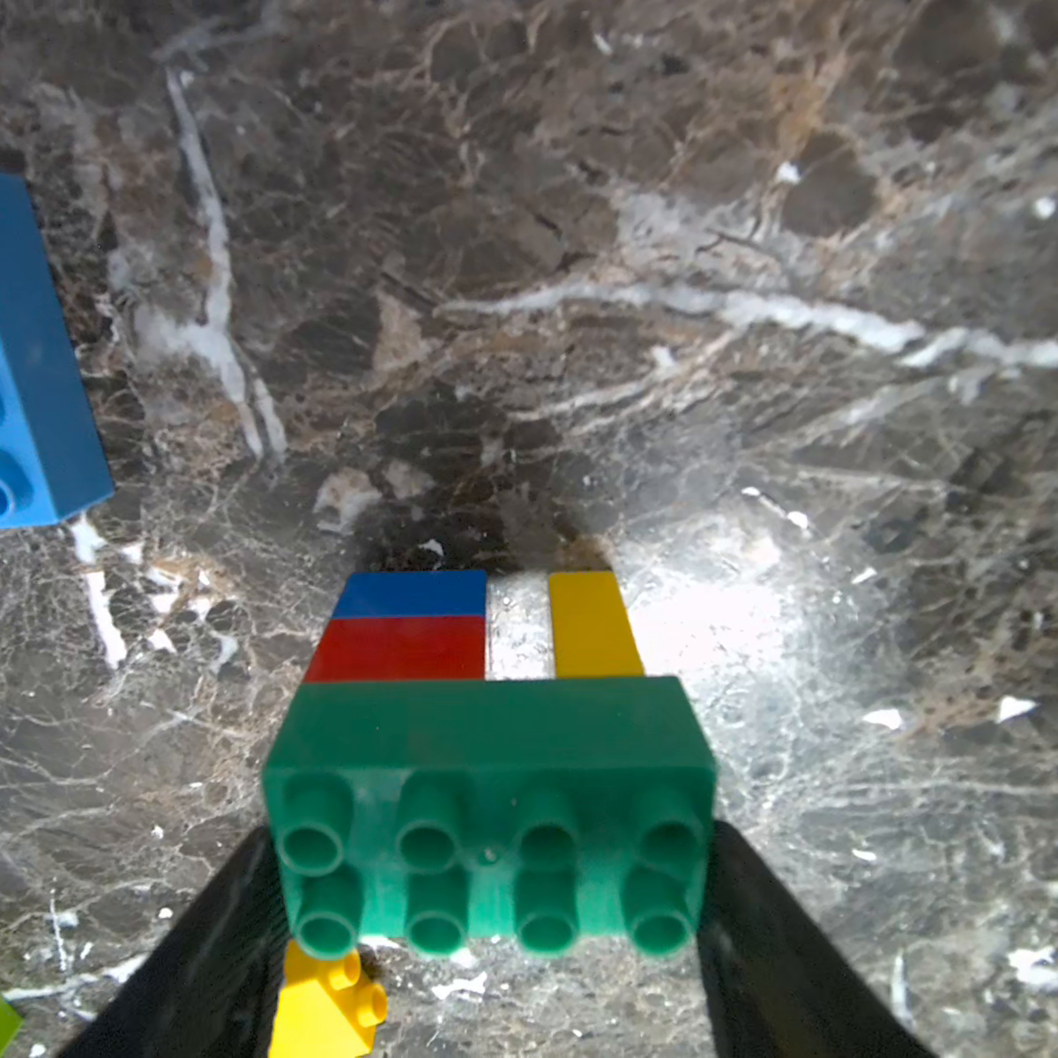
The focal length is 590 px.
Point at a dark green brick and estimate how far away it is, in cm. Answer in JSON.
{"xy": [507, 806], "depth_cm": 8.2}
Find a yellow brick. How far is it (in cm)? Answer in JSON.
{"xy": [590, 619], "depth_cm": 12.0}
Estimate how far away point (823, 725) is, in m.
0.14
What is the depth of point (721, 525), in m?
0.13
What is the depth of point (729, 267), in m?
0.12
